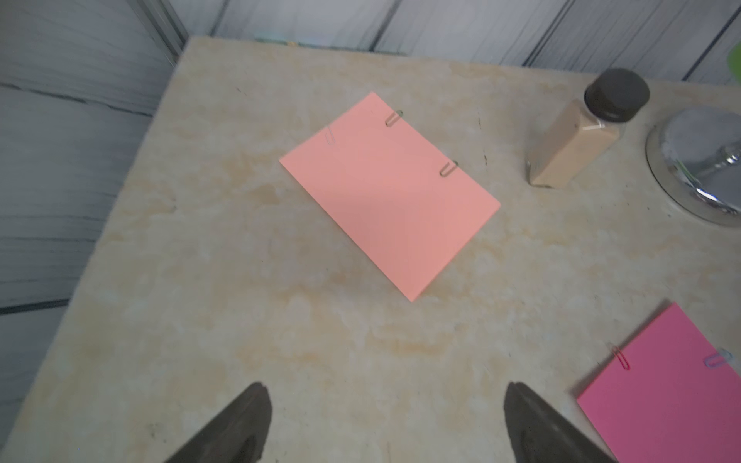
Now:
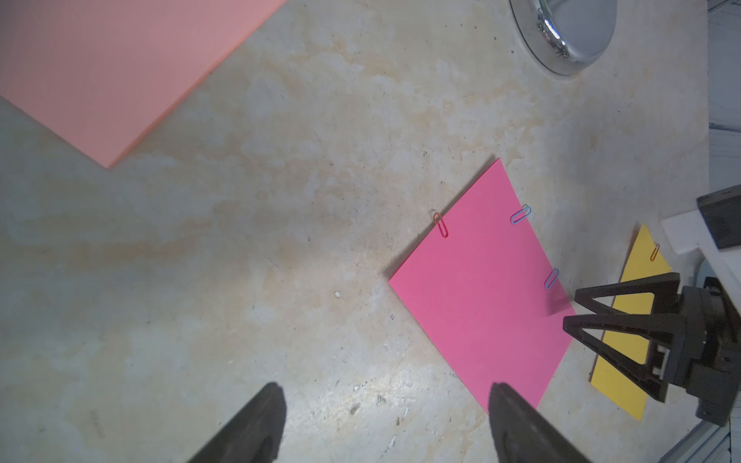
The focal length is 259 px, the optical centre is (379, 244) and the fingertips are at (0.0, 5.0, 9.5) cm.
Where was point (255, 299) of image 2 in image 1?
[475, 393]
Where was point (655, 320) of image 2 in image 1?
out of view
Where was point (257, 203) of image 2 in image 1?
[478, 326]
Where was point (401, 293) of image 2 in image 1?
[589, 414]
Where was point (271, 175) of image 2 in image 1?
[486, 309]
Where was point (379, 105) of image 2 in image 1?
[554, 264]
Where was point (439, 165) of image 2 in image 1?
[610, 306]
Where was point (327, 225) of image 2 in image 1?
[522, 345]
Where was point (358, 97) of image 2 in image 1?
[539, 260]
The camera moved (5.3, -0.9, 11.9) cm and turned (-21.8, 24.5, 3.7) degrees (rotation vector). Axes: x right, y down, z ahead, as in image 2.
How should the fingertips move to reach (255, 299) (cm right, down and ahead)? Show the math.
Match in image 1: (475, 393)
Lens distortion: small
With the camera's turn undone = (475, 393) rotated by (21.8, -24.5, -3.7) degrees = (360, 273)
Disparity in x = 360 - 255 = 105 px
Pixels from centre = 360 - 379 = -19 px
Depth = (focal length * move right - pixels from centre * move ahead) / disparity = (259 * 5.3 - (-19) * 11.9) / 105 = (1372.7 - (-226.1)) / 105 = 1598.8 / 105 = 15.2 cm
Right of the camera ≈ -7.3 cm
Down from the camera ≈ 3.0 cm
Offset = (right, down, depth) - fingertips = (-7.3, 3.0, 15.2) - (0.0, 5.0, 9.5) = (-7.3, -2.0, 5.7) cm
Between the fingers? no
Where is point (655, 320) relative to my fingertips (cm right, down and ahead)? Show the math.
Match in image 1: out of view, so can't triangulate
Depth by eye ≈ 18.8 cm
Right of the camera ≈ 20.1 cm
Down from the camera ≈ 5.0 cm
Offset = (right, down, depth) - fingertips = (20.1, 5.0, 18.8) - (0.0, 5.0, 9.5) = (20.1, 0.0, 9.3) cm
Between the fingers? no
